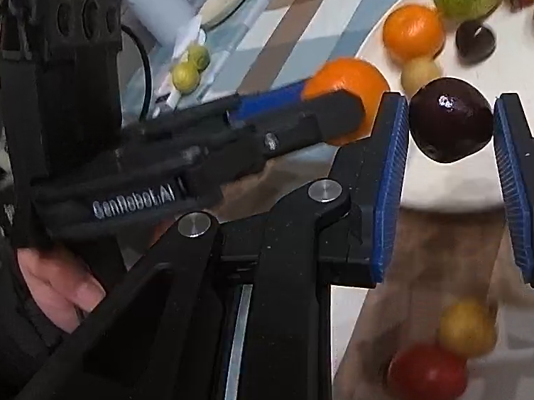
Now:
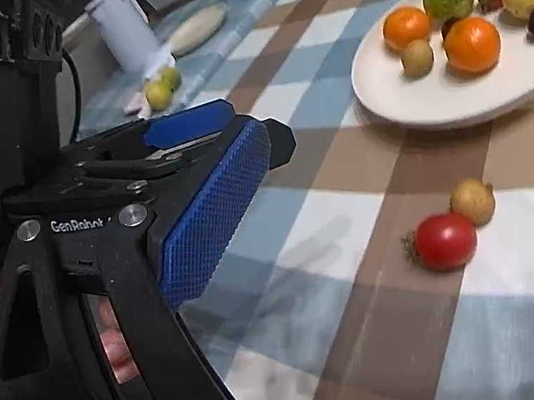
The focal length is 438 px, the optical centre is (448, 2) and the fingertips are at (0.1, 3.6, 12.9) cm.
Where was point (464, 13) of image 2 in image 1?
[486, 11]
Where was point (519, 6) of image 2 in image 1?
out of view
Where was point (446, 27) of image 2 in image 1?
[461, 32]
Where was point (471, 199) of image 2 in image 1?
[463, 335]
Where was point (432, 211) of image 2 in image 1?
[419, 336]
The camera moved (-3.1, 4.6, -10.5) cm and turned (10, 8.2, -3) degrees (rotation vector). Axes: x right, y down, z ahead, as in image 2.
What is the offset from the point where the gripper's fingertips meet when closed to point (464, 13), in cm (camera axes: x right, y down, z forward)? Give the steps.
Same point in image 1: (486, 11)
Lens distortion: small
Corrected for the turn = (486, 11) rotated by (-10, -8.2, 3) degrees = (421, 89)
Parallax in y = 89 − 13 = 76 px
Pixels from centre = 89 − 2 = 87 px
Depth = (focal length × move down − pixels from centre × move ahead) / parallax = (438 × 4.6 − 87 × (-10.5)) / 76 = (2014.8 − (-913.5)) / 76 = 2928.3 / 76 = 38.5 cm
Right of the camera = (x − centre x) × depth / focal length = (464 − 448) × 38.5 / 438 = 1.4 cm
Down from the camera = (y − centre y) × depth / focal length = (13 − 2) × 38.5 / 438 = 1.0 cm
Offset = (right, down, depth) − fingertips = (1.4, 1.0, 38.5) − (0.1, 3.6, 12.9) = (1.3, -2.6, 25.6) cm
Between the fingers? no
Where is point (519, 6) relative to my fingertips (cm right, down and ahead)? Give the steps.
Same point in image 1: out of view, so can't triangulate
Estimated depth ≈ 34.2 cm
Right of the camera = (x − centre x) × depth / focal length = (519 − 448) × 34.2 / 438 = 5.5 cm
Down from the camera = (y − centre y) × depth / focal length = (6 − 2) × 34.2 / 438 = 0.3 cm
Offset = (right, down, depth) − fingertips = (5.5, 0.3, 34.2) − (0.1, 3.6, 12.9) = (5.4, -3.3, 21.3) cm
Between the fingers? no
